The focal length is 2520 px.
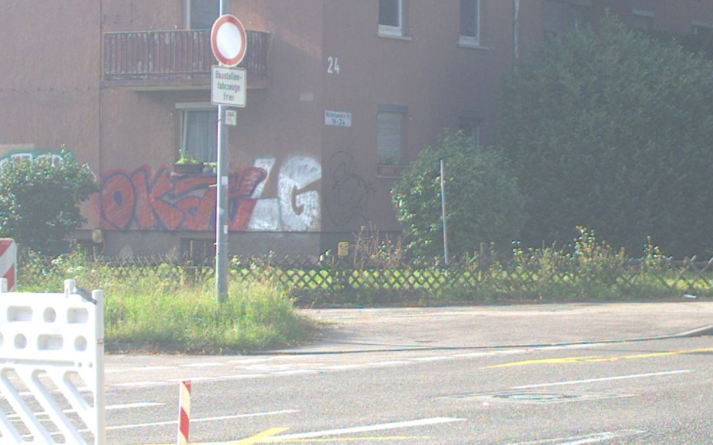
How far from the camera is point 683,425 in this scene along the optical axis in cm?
1787

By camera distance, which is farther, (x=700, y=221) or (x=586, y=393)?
(x=700, y=221)

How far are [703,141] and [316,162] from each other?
7.67 m

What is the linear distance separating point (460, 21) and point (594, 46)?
3.11 metres

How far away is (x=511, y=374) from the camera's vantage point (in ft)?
76.4

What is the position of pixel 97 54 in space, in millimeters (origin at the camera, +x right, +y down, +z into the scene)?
(-5238, -3388, 51155)

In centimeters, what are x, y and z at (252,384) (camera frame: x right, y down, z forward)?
(-91, 141, 2214)

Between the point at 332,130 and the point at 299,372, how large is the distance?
24244mm

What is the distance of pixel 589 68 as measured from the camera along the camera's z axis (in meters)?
49.9

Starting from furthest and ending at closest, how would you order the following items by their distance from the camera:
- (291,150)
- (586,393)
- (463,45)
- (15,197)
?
1. (463,45)
2. (291,150)
3. (15,197)
4. (586,393)

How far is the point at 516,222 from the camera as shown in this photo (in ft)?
150

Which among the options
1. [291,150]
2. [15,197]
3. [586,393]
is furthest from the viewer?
[291,150]

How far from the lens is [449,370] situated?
24.3 m

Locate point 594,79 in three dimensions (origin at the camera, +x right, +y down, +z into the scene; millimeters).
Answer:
(4691, -2803, 49606)

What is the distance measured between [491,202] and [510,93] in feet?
28.4

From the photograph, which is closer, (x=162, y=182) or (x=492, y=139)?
(x=492, y=139)

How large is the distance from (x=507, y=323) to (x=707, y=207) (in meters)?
18.8

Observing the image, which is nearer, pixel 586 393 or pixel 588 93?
pixel 586 393

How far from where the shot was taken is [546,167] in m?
49.8

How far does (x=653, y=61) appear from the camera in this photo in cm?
5018

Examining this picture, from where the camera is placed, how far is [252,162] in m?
49.3

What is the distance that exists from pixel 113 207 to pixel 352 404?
1243 inches

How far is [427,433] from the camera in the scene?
17.1 m
